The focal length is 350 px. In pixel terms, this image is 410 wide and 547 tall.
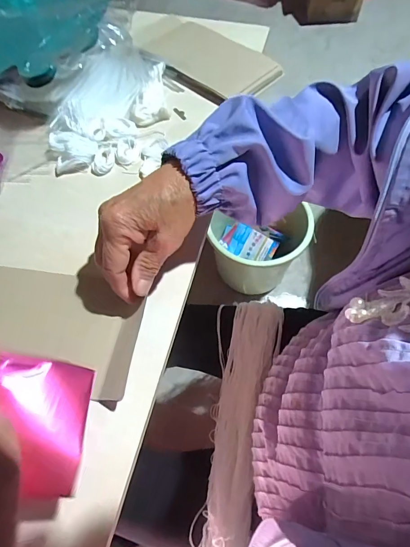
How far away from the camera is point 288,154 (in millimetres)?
319

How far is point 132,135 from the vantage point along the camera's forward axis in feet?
1.480

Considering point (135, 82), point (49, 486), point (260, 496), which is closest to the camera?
point (49, 486)

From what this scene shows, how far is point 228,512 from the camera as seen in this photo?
1.440 ft

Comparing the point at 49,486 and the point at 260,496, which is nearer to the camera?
the point at 49,486

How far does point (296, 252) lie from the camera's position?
3.199 ft

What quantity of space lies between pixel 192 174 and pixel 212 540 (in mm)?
437

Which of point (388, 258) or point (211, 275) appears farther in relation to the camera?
point (211, 275)

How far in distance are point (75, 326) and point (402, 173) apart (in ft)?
1.025

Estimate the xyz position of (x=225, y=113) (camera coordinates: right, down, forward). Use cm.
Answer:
(1.7, -13.7, 29.7)

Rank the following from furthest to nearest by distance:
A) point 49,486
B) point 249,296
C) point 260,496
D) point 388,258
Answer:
point 249,296 → point 260,496 → point 388,258 → point 49,486

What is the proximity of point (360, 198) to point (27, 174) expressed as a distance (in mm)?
391

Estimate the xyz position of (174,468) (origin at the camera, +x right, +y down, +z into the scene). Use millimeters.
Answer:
(-46, 294, 525)

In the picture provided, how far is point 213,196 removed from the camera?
0.299m

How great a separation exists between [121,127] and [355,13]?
2340mm

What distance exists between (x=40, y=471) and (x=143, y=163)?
33.4 centimetres

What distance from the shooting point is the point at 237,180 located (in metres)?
0.298

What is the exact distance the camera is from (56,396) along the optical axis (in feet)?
0.807

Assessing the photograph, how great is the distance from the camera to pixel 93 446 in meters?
0.281

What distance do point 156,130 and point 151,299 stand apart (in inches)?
9.69

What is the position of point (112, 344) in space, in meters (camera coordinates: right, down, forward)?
(-0.086, 0.067, 0.324)

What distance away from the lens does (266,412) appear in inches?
15.86
